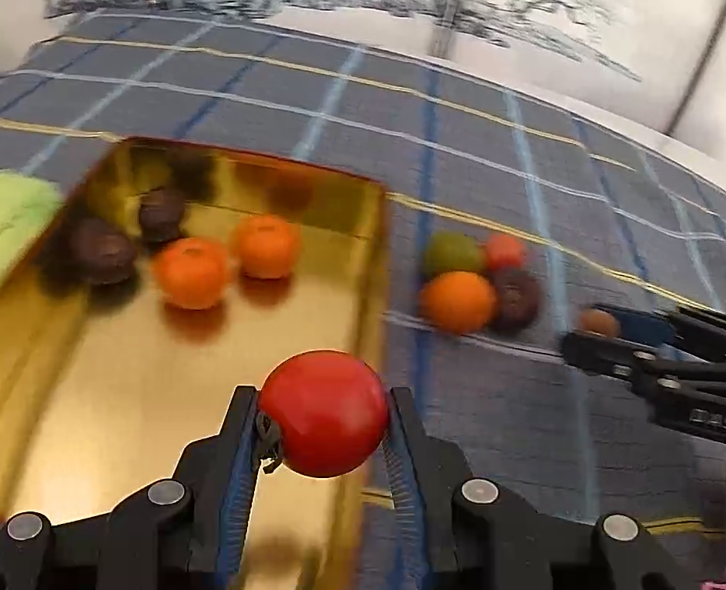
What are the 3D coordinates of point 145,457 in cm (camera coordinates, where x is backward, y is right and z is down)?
(-19.5, -9.9, 7.6)

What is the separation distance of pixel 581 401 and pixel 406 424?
0.216m

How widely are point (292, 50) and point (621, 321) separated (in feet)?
1.594

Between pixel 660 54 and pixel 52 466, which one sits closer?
pixel 52 466

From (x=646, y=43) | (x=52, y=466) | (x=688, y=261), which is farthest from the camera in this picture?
(x=646, y=43)

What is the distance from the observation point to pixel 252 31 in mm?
561

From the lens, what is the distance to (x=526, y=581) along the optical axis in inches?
2.19

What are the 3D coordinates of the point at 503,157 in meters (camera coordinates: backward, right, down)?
(-0.450, 0.142, -0.135)

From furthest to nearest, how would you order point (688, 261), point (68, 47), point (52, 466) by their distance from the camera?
point (68, 47) > point (688, 261) > point (52, 466)

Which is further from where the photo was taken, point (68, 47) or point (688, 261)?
point (68, 47)

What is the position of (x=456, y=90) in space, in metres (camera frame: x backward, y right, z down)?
(-0.543, 0.118, -0.249)

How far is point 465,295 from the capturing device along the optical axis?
0.870 feet

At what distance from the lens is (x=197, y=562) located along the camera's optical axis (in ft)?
0.203

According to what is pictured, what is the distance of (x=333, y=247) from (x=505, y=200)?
0.575 feet

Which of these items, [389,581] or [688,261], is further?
[688,261]

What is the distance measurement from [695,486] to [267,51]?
23.84 inches

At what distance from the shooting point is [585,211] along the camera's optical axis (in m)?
0.420

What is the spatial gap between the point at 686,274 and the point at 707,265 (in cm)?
6.1

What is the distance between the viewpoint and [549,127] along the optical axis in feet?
1.766

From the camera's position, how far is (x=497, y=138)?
1.560ft

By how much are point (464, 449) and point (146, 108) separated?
0.386 meters

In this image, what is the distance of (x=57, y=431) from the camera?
0.622 ft

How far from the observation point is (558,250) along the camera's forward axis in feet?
1.200
